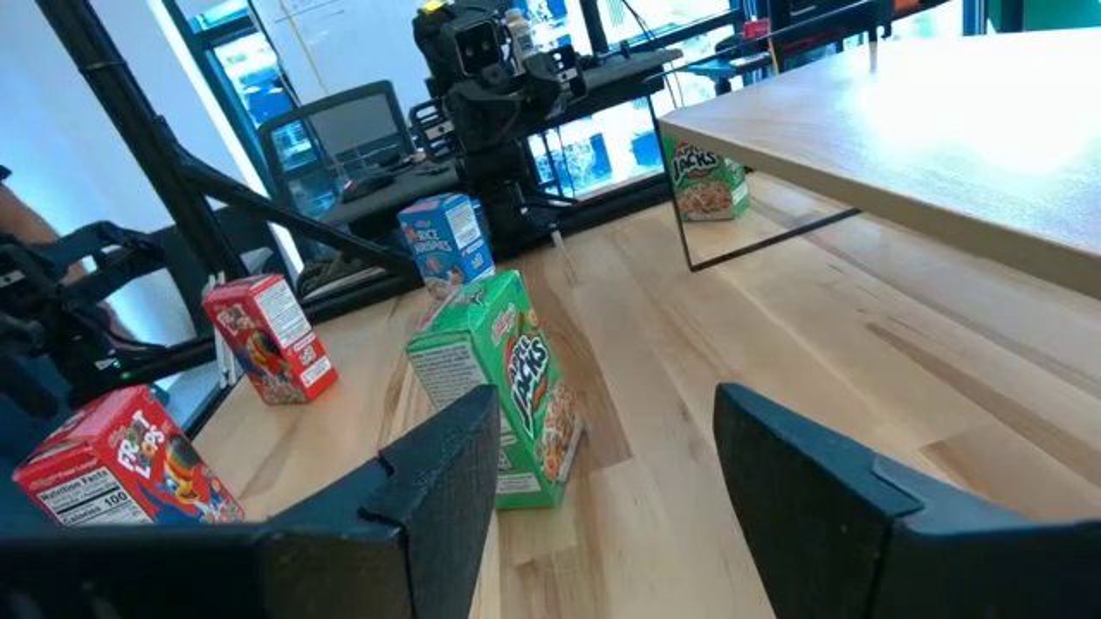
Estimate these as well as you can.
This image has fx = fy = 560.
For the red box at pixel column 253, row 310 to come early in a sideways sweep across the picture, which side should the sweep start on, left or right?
left
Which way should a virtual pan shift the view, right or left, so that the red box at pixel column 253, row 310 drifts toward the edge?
right
